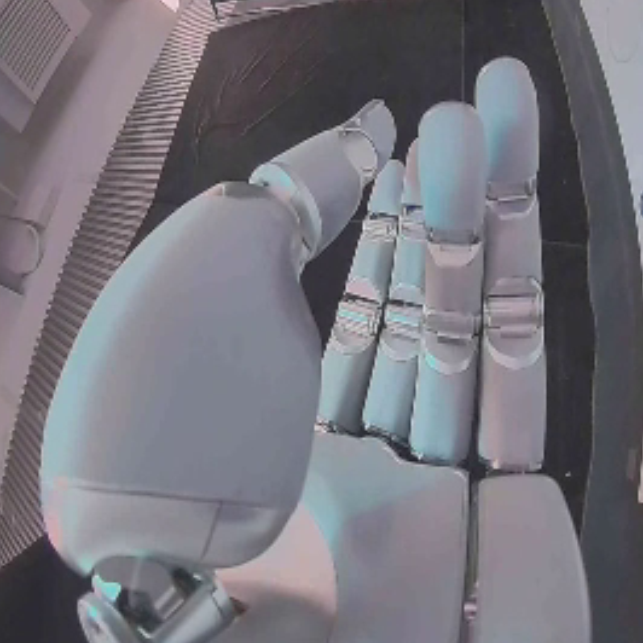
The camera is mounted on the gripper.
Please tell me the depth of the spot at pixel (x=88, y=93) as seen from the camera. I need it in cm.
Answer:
About 138.4 centimeters.
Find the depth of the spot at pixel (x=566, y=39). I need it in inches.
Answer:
About 10.2 inches.
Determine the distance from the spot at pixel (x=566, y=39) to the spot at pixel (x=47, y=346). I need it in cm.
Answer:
About 166.5 centimeters.
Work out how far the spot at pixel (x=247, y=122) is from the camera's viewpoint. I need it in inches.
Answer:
About 38.1 inches.
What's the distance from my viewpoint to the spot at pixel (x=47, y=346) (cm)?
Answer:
About 106.1 centimeters.
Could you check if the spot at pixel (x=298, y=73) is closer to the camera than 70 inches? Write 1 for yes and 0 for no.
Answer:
1
